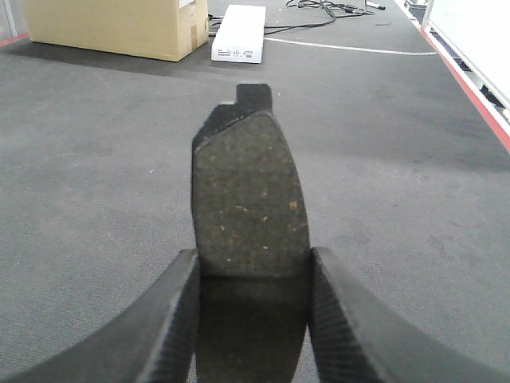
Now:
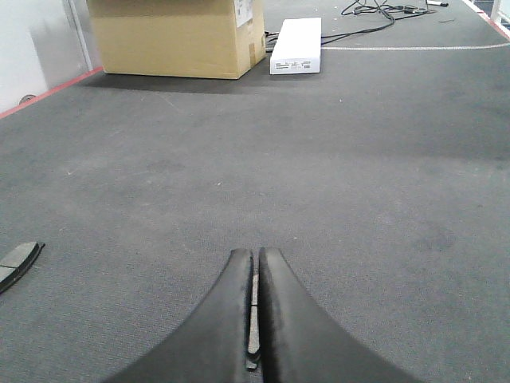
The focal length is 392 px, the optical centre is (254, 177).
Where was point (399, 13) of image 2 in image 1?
[340, 12]
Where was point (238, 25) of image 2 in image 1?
[181, 5]
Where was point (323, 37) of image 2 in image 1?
[266, 28]
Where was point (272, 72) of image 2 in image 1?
[213, 58]
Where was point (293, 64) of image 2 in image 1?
[235, 52]
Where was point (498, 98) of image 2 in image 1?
[420, 104]
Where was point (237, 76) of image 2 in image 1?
[177, 59]
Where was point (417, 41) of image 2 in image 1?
[355, 41]
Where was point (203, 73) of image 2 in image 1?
[141, 51]
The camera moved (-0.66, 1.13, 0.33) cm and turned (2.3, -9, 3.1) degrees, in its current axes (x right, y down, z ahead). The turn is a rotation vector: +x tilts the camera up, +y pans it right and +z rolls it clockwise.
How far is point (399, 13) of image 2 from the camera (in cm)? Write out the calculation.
In image 1: (340, 12)
Lens distortion: small
With the camera's turn undone = (340, 12) rotated by (-2.3, 9, -3.1) degrees = (396, 17)
Shift in y = 17 − 13 = 4 px, too small to triangulate
Depth ≈ 171.3 cm
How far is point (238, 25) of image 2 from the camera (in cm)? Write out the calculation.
In image 1: (181, 5)
Lens distortion: small
With the camera's turn undone = (181, 5) rotated by (-2.3, 9, -3.1) degrees = (236, 29)
Shift in y = 29 − 25 = 4 px, too small to triangulate
Depth ≈ 106.5 cm
